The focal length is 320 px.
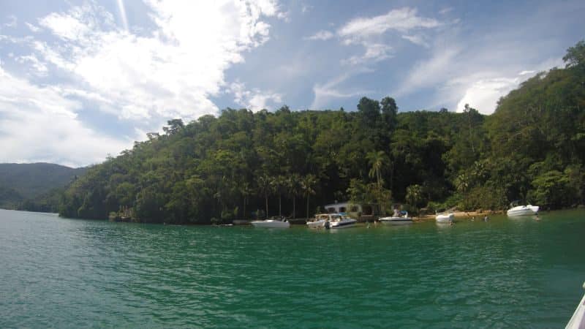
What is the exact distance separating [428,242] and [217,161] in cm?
5166

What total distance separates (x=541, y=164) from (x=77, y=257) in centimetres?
7051

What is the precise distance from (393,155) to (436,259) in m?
61.3

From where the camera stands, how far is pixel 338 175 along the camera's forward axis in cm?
7606

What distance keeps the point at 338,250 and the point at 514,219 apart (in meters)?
31.6

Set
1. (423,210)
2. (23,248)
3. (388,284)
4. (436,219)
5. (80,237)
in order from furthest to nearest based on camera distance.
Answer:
(423,210), (436,219), (80,237), (23,248), (388,284)

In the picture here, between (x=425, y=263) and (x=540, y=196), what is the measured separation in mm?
47495

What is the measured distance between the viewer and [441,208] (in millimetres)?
64312

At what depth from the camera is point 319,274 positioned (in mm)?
18188

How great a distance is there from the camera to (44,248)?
30.6 meters

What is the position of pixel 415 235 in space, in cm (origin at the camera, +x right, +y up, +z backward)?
(1289, -746, -3400)

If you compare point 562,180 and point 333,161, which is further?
point 333,161

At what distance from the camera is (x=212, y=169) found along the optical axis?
69062 millimetres

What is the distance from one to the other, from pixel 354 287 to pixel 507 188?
55.1m

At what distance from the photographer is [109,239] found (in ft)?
126

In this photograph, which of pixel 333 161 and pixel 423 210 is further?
pixel 333 161

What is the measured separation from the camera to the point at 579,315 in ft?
16.2

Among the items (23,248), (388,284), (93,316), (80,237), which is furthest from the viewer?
(80,237)

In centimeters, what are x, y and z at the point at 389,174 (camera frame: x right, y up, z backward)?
(2287, -233, -7669)

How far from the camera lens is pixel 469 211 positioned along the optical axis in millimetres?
59906

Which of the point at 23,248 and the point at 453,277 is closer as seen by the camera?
the point at 453,277

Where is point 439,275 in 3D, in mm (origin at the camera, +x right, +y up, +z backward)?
(7487, -5694, -16594)

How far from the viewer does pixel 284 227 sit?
52.9m
